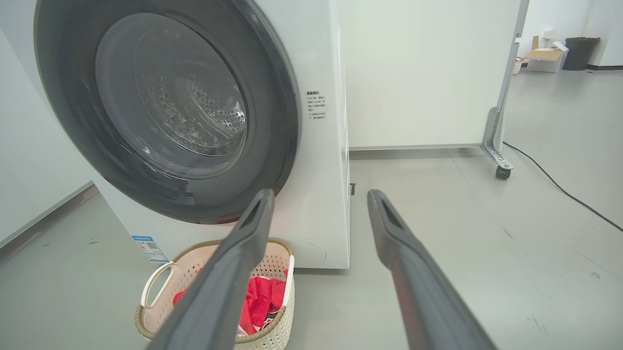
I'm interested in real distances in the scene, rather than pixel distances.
From the spot at (489,248) to the spot at (110,181) it is 860 mm.
The distance between the lens and the spot at (68,156) is 860 mm.
By my estimate, the spot at (110,181) is 456 mm from the camera.
